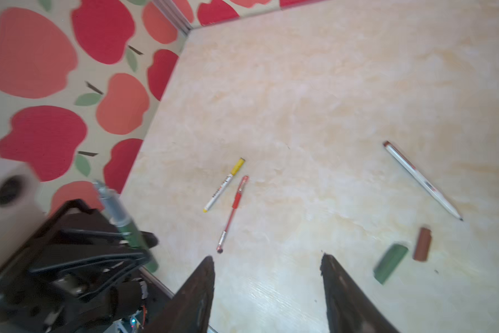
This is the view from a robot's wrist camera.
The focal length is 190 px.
If the camera pans steadily, which direction, right or left, makes the green cap @ column 391, row 263 drop out of view soonest? Return JSON.
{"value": "left"}
During a right-to-left gripper sweep in the camera's view, is the brown cap @ column 422, row 244 reached before or after the gripper's present spot? Return JSON.
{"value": "before"}
If a crop mistakenly cut the green cap @ column 391, row 263 out of the photo, which half was removed, left or right? Return JSON.
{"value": "right"}
